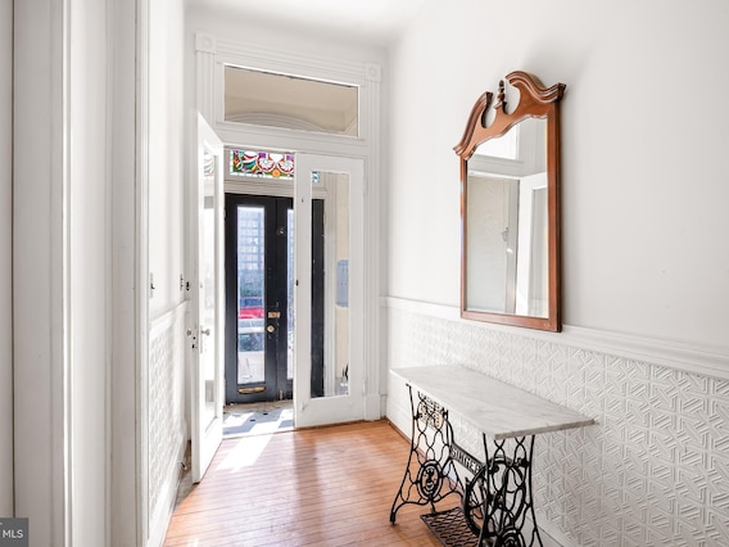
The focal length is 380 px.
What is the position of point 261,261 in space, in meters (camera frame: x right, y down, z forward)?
(-1.02, -0.12, 3.74)

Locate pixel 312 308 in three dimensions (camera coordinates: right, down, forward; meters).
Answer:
(-0.44, 0.29, 3.16)

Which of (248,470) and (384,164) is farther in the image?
(384,164)

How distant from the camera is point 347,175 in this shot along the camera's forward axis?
3233 mm

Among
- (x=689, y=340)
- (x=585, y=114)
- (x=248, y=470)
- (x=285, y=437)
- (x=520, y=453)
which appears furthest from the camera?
(x=285, y=437)

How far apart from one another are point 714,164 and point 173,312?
7.95 feet

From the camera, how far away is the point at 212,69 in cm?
285

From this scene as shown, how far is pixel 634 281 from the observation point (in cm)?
138

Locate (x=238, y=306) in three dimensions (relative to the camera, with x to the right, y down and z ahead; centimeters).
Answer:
(-123, 32, 367)

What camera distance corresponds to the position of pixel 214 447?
266 cm

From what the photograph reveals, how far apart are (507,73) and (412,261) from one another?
1.37 metres

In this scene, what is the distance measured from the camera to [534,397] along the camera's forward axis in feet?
5.69

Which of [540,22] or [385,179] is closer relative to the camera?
[540,22]

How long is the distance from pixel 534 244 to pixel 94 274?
1.75 metres

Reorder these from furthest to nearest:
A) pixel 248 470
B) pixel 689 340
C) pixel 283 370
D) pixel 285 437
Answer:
pixel 283 370 > pixel 285 437 > pixel 248 470 > pixel 689 340

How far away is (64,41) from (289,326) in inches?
121

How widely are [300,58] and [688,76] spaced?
2639 millimetres

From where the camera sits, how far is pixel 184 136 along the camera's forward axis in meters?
2.73

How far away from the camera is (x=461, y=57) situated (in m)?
2.37

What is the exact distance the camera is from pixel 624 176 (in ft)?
4.63

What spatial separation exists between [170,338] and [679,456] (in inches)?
90.2

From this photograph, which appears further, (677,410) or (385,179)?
(385,179)

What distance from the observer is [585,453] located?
5.01ft
